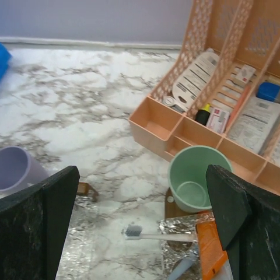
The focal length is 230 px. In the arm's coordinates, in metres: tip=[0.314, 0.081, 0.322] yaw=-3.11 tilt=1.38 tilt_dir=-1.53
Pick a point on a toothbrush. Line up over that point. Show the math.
Toothbrush: pixel (160, 235)
Spot straight below the gripper: (158, 230)
Offset right in the picture ≈ 0.007 m
Offset up in the picture ≈ -0.020 m
Picture right, in the arm's axes = (cos(yaw), sin(yaw)) = (cos(-3.11), sin(-3.11)) = (-1.000, -0.032)
Picture up, in the arm's axes = (-sin(yaw), cos(yaw)) = (0.032, -1.000)
Move = offset right × picture right + offset up × picture up = 0.007 × (-1.000, -0.032) + (-0.020) × (0.032, -1.000) = (-0.008, 0.020) m
Goal = tip + move = (0.314, 0.081) + (-0.008, 0.020) = (0.306, 0.101) m
Distance to move = √((-0.008)² + 0.020²) = 0.022 m
Lined up already (within 0.02 m)? 0.022 ≥ 0.02, so no
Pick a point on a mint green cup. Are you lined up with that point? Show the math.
Mint green cup: pixel (198, 185)
Spot straight below the gripper: (158, 230)
Offset right in the picture ≈ 0.076 m
Offset up in the picture ≈ 0.072 m
Picture right, in the arm's axes = (cos(yaw), sin(yaw)) = (cos(-3.11), sin(-3.11)) = (-1.000, -0.032)
Picture up, in the arm's axes = (-sin(yaw), cos(yaw)) = (0.032, -1.000)
Move = offset right × picture right + offset up × picture up = 0.076 × (-1.000, -0.032) + 0.072 × (0.032, -1.000) = (-0.074, -0.074) m
Goal = tip + move = (0.314, 0.081) + (-0.074, -0.074) = (0.240, 0.007) m
Distance to move = √((-0.074)² + (-0.074)²) = 0.105 m
Lined up (within 0.02 m)? 0.105 ≥ 0.02, so no
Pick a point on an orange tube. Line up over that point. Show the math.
Orange tube: pixel (210, 253)
Spot straight below the gripper: (158, 230)
Offset right in the picture ≈ 0.066 m
Offset up in the picture ≈ -0.044 m
Picture right, in the arm's axes = (cos(yaw), sin(yaw)) = (cos(-3.11), sin(-3.11)) = (-1.000, -0.032)
Picture up, in the arm's axes = (-sin(yaw), cos(yaw)) = (0.032, -1.000)
Move = offset right × picture right + offset up × picture up = 0.066 × (-1.000, -0.032) + (-0.044) × (0.032, -1.000) = (-0.067, 0.042) m
Goal = tip + move = (0.314, 0.081) + (-0.067, 0.042) = (0.247, 0.123) m
Distance to move = √((-0.067)² + 0.042²) = 0.079 m
Lined up already (within 0.02 m)? 0.079 ≥ 0.02, so no
